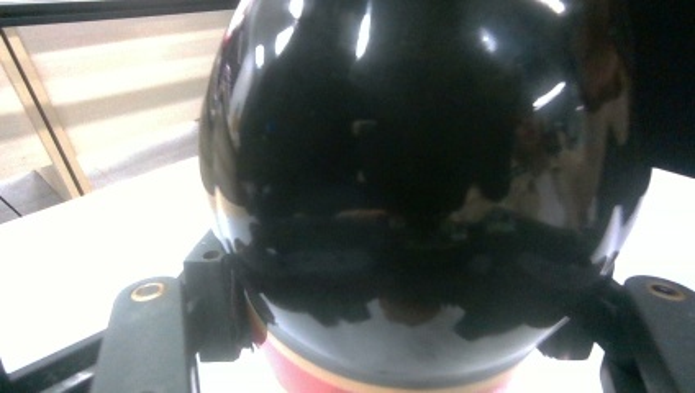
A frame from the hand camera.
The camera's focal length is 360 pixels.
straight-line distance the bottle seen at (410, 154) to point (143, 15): 1036 mm
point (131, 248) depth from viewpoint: 248 mm
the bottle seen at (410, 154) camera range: 48 mm
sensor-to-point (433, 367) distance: 68 mm
